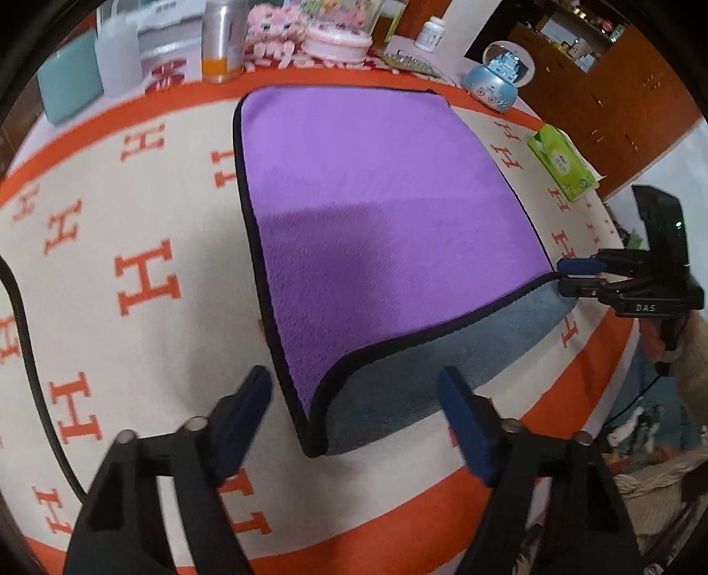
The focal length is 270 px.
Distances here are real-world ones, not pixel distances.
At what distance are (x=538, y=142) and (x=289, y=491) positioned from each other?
570mm

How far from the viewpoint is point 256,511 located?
113 mm

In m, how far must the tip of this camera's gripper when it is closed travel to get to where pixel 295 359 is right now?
0.035

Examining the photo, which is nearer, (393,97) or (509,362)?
(509,362)

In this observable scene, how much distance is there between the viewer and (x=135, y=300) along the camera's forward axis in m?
0.131

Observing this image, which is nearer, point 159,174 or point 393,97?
point 159,174

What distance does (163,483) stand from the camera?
4.03 inches

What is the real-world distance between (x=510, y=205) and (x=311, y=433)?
0.293 meters

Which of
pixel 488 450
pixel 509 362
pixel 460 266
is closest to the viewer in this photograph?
pixel 488 450

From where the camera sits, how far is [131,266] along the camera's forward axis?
13.5 centimetres

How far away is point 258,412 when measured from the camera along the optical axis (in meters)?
0.095

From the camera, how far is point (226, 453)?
68 mm

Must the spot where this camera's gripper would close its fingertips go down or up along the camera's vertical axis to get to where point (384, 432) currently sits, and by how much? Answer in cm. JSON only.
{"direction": "down", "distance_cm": 3.6}

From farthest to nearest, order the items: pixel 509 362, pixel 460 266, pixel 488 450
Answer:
pixel 460 266 → pixel 509 362 → pixel 488 450

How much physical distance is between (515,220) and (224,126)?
12.04 inches

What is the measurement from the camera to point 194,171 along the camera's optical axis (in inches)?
6.62

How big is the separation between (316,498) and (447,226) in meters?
0.218

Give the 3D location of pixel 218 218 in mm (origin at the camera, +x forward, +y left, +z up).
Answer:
(163, 90, 55)

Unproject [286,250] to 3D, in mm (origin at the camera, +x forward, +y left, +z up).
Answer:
(165, 41, 31)

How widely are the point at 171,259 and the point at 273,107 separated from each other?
174 mm

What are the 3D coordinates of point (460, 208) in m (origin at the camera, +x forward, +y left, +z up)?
(0.223, -0.098, 0.083)

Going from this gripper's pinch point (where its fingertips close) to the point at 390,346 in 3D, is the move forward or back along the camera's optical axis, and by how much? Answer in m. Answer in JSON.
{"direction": "forward", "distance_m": 0.022}

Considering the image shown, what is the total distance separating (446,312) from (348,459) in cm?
11.6

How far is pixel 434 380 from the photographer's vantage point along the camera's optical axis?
5.85 inches

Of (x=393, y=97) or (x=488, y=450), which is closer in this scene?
(x=488, y=450)

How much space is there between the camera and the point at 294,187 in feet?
0.593

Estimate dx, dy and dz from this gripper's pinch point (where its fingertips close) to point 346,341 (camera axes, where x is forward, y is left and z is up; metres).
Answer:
(0.027, 0.003, 0.011)
